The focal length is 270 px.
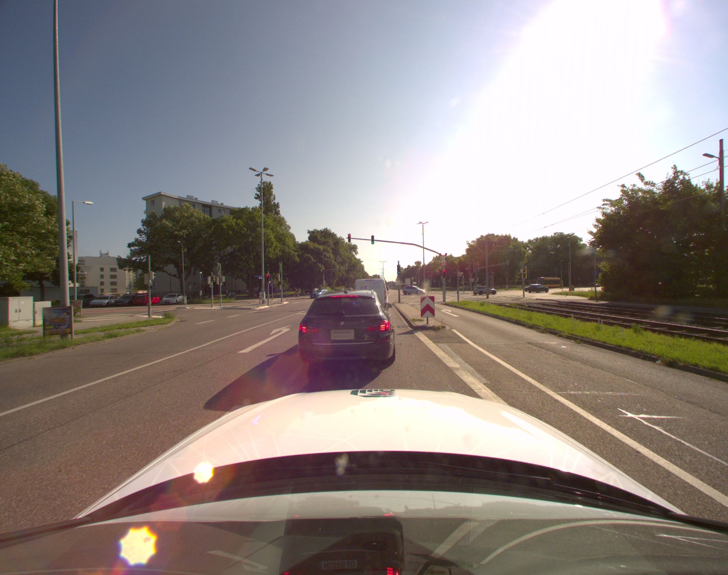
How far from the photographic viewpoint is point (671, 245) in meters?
20.6

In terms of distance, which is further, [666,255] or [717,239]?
[666,255]

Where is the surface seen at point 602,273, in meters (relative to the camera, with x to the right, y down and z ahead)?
(24.82, -1.36, 28.92)

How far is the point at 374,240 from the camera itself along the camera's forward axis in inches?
1066

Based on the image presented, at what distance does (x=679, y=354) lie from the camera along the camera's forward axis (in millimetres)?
5441

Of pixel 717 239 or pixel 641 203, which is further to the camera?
pixel 641 203

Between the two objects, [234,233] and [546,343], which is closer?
[546,343]

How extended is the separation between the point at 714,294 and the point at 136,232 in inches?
2797

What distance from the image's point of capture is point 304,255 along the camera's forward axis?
56169 millimetres

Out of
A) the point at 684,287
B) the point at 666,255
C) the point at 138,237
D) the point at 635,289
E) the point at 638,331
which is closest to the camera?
the point at 638,331

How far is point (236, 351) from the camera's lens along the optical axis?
6.80 meters

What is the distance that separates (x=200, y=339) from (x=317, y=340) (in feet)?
20.6

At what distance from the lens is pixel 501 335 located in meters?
8.35

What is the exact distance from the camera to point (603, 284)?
93.2 feet

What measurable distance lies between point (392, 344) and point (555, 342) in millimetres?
5553

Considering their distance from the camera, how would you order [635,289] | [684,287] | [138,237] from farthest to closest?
[138,237], [635,289], [684,287]

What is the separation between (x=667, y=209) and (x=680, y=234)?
1.98 m

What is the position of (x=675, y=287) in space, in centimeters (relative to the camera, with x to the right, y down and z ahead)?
(2468, 15, 2192)

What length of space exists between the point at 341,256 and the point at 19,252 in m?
50.5

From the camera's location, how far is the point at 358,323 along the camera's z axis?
4645mm

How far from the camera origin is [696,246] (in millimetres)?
19247

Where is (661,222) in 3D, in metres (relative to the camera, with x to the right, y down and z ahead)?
(21.66, -4.64, 20.21)

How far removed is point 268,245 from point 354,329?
4619 centimetres
